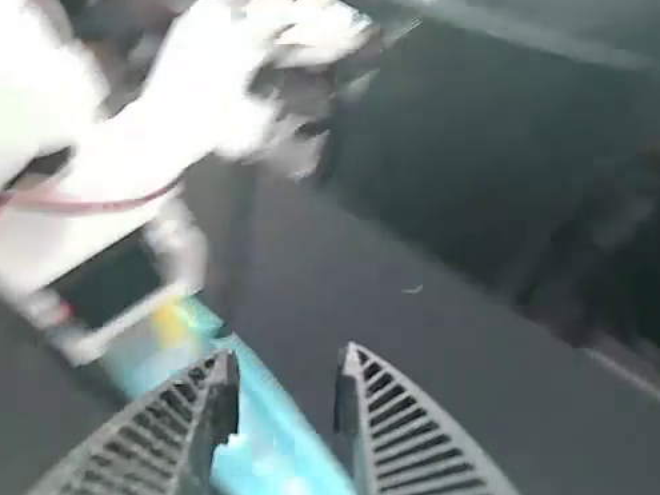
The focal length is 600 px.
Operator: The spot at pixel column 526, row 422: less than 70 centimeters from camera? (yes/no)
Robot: Yes
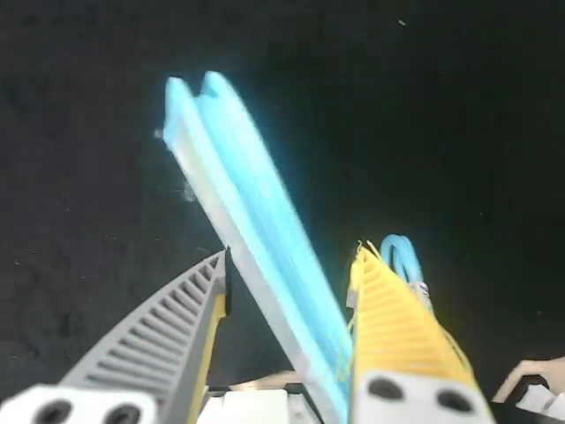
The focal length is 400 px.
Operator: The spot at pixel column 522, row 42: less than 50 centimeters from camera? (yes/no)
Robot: Yes
